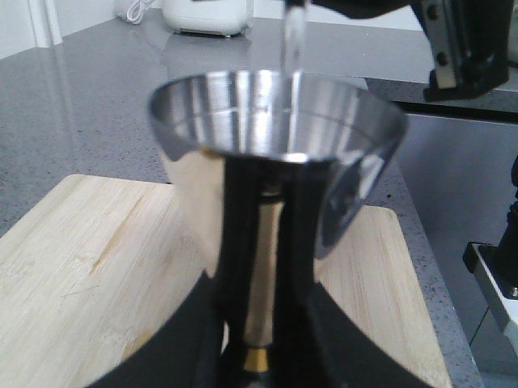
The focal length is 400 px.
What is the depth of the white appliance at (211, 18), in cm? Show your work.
Physical size: about 20.3 cm
Edge pixels: (164, 18), (251, 18)
Size in pixels = 251 - 164 = 87 px
Depth = focal length * physical size / size in pixels = 400 * 20.3 / 87 = 93.3 cm
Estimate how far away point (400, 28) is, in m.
1.245
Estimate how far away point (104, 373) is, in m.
0.192
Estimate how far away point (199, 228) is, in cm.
8.4
